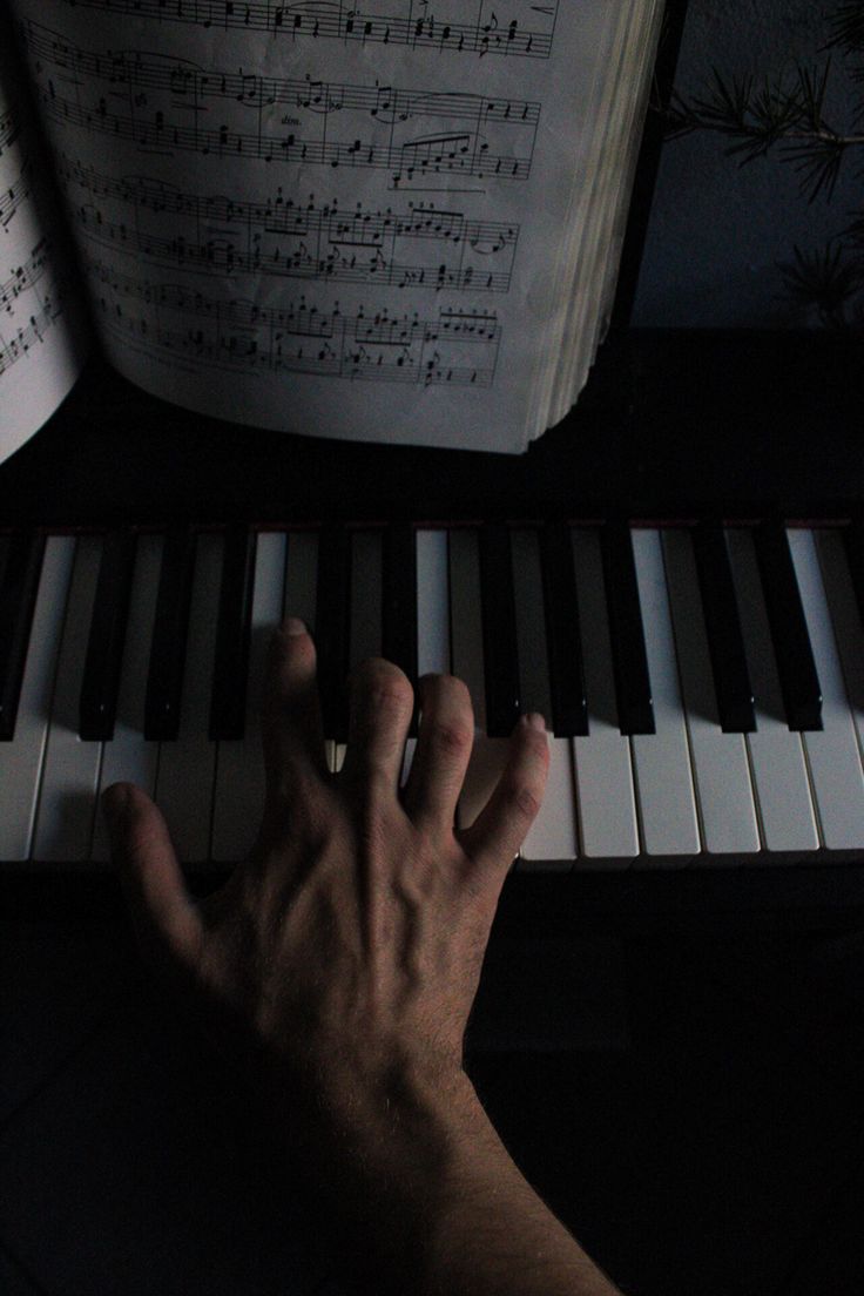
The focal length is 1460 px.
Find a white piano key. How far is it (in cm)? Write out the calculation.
Location: (603, 731)
Edges: (586, 532), (609, 866)
Size in the image = sqrt((609 - 586)**2 + (866 - 532)**2) = 335 px
True size ~ 13.1 cm
Distance = focal length * true size / size in the image = 1460 * 13.1 / 335 = 57.1 cm
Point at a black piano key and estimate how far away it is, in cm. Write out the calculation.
Location: (333, 630)
Edges: (333, 524), (336, 742)
Size in the image = sqrt((336 - 333)**2 + (742 - 524)**2) = 218 px
True size ~ 8.8 cm
Distance = focal length * true size / size in the image = 1460 * 8.8 / 218 = 58.9 cm
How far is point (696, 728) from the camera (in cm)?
58.0
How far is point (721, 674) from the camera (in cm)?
58.0
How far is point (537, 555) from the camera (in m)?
0.613
